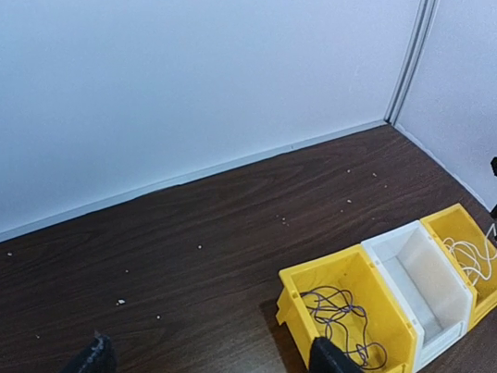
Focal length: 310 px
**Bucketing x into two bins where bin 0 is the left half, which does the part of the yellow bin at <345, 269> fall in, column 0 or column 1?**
Column 1

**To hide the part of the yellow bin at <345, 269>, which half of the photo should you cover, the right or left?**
Right

